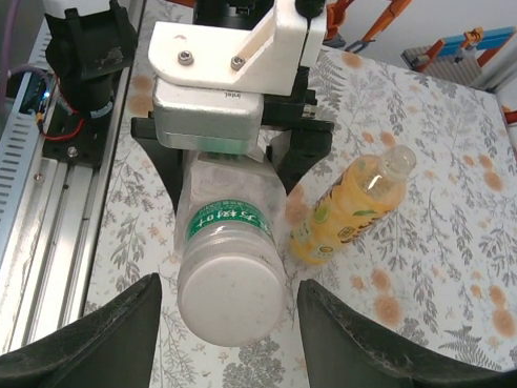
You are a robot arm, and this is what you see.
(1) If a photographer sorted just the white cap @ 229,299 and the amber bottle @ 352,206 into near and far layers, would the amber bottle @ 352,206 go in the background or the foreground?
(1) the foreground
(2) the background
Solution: 2
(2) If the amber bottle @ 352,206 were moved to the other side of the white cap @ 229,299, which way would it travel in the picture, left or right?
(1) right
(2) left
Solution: 2
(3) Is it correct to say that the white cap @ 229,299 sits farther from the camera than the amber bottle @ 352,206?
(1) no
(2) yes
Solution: 1
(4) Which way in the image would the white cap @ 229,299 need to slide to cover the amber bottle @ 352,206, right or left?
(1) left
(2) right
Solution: 2
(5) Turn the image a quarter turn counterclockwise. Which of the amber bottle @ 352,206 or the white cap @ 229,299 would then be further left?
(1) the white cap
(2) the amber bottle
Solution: 2
